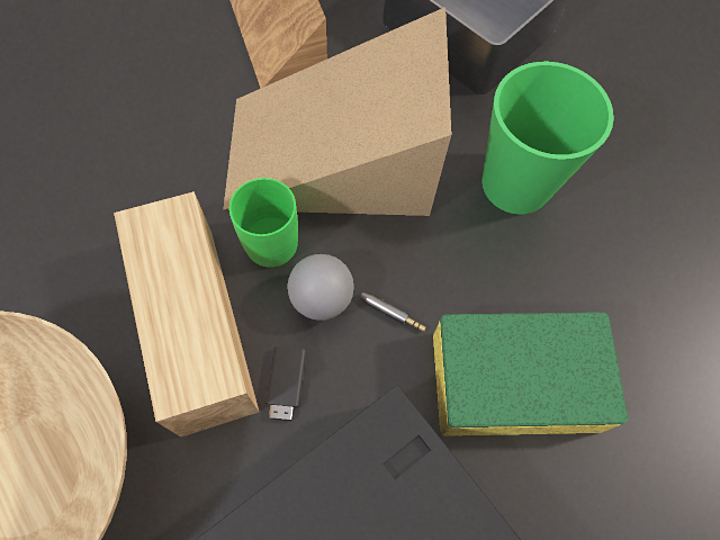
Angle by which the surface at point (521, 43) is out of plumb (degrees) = 0°
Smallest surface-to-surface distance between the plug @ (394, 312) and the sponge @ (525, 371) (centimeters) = 0.6 centimeters
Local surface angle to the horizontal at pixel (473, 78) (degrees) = 90°
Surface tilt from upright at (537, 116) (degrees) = 7°
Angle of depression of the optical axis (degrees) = 67°
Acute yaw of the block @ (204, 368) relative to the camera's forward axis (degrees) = 22°
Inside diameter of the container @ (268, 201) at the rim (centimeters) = 3.9 centimeters
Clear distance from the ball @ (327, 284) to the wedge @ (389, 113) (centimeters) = 4.5 centimeters
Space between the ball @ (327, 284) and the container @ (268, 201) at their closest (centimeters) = 1.3 centimeters
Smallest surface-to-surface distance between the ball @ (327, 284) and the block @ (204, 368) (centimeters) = 3.8 centimeters
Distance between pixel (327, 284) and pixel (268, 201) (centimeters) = 8.0 centimeters
